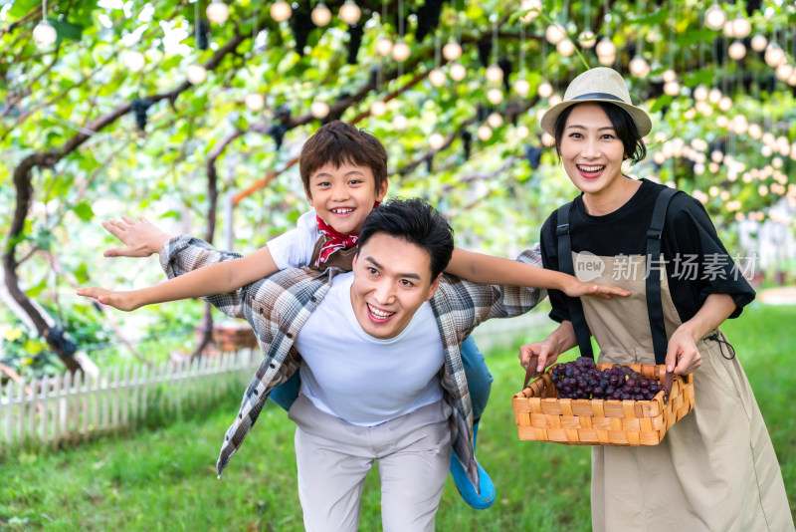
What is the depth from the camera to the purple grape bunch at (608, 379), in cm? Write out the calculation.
Edges: (550, 378), (659, 380)
True size across the view ≈ 31.9 cm
Size in the image = sqrt((659 - 550)^2 + (380 - 378)^2) = 109 px
Focal length ≈ 750 px
Distance from the camera = focal length * true size / size in the image = 750 * 31.9 / 109 = 219.5 cm
